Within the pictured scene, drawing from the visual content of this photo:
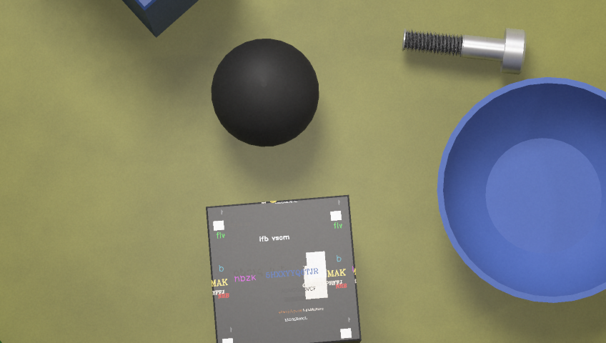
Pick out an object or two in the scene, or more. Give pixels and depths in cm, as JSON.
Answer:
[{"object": "bolt", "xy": [474, 47], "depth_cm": 102.5}]

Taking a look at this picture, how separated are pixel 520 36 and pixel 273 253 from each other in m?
0.20

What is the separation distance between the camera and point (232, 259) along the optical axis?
35.59 inches

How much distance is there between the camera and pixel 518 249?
40.37 inches

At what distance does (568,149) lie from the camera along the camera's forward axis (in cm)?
103.1

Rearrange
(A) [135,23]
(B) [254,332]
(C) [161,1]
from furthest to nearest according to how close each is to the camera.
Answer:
(A) [135,23] → (C) [161,1] → (B) [254,332]

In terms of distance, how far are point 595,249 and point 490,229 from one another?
5.4 cm

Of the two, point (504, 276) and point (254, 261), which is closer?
point (254, 261)

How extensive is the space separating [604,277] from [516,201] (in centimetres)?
6.2

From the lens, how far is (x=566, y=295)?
993 mm

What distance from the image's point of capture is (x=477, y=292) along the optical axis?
3.371ft

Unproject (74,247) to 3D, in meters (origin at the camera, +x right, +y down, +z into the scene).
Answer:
(-0.116, 0.039, 1.031)

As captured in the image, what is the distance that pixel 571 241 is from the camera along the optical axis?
3.366ft

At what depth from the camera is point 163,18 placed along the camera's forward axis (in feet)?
3.33

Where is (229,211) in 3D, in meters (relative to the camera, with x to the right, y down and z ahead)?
(-0.033, 0.018, 0.906)

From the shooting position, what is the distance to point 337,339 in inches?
35.42

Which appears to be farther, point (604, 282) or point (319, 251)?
point (604, 282)

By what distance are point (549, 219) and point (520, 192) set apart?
2.0 centimetres
